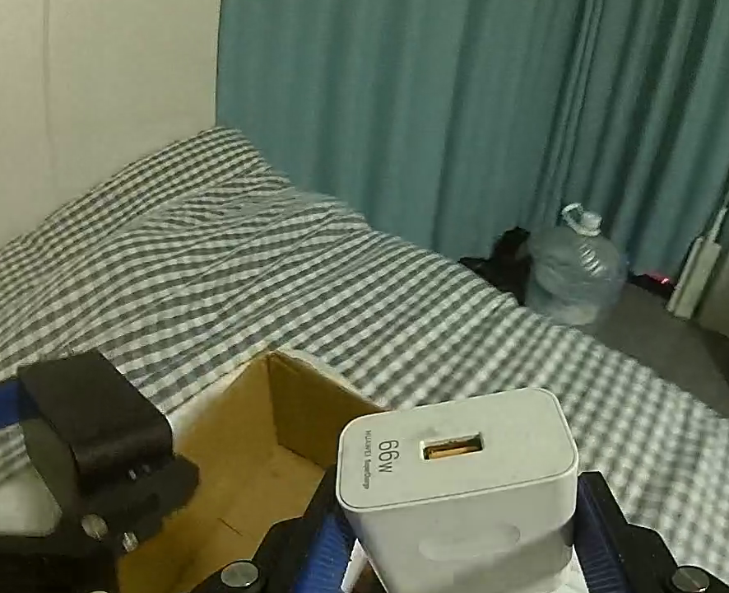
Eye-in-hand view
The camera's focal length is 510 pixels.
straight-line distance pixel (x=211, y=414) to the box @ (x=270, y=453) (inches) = 4.0
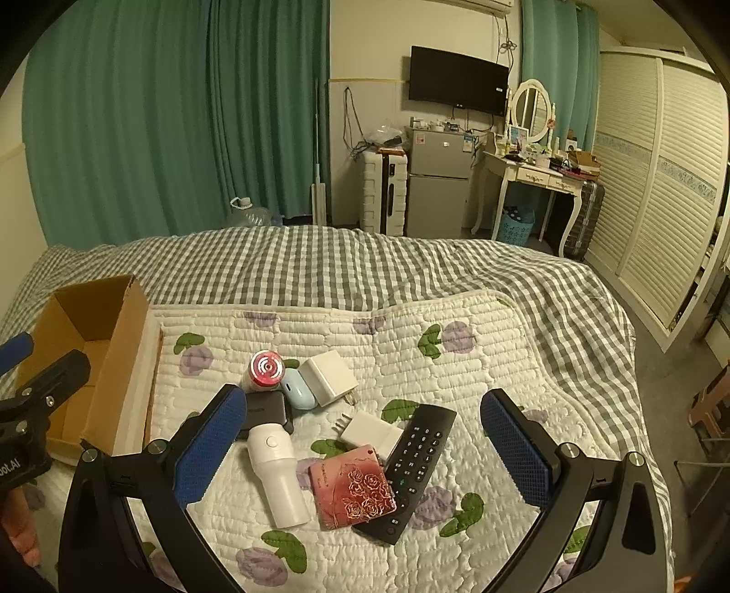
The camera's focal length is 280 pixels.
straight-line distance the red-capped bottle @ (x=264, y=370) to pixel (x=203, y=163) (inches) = 80.5
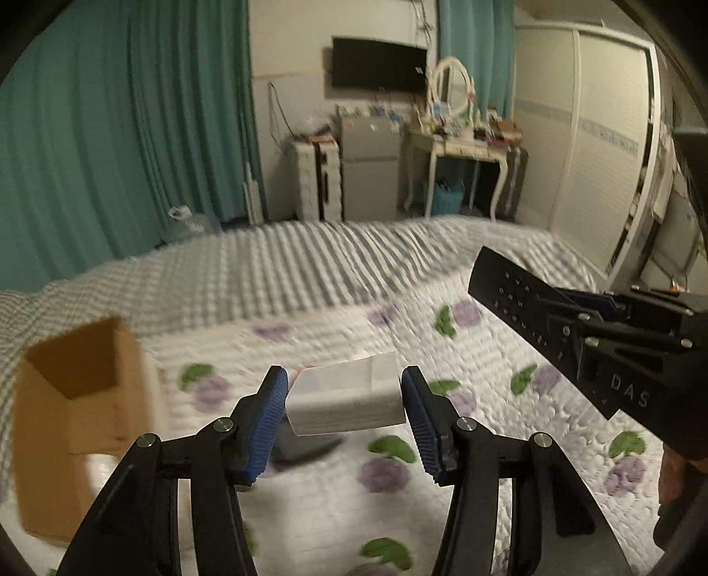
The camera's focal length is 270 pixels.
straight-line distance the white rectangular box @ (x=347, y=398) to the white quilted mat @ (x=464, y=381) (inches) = 9.4
